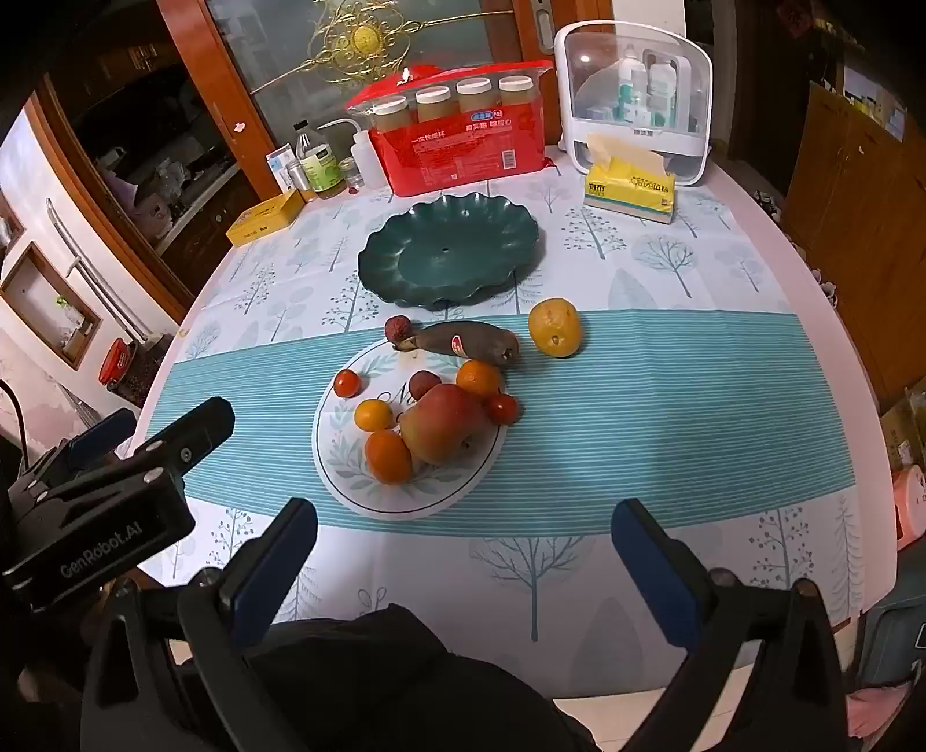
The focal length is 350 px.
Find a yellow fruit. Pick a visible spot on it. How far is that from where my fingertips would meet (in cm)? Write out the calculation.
Where the fingertips would meet: pixel (467, 495), depth ≈ 12.9 cm
Yellow fruit: pixel (554, 324), depth ≈ 30.2 cm
Forward = object depth − fingertip depth = 30.2 − 12.9 = 17.3 cm
Right of the fingertips ≈ 7.9 cm
Down from the fingertips ≈ -10.2 cm
Distance = √(forward² + right² + down²) = √(17.3² + 7.9² + (-10.2)²) = 21.6 cm
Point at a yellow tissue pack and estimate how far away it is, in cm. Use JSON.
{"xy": [628, 181], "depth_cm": 39.2}
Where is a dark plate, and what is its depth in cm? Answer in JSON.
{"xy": [451, 246], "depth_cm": 44.6}
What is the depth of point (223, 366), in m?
0.45
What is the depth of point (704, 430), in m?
0.27
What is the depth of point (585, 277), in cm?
38.4
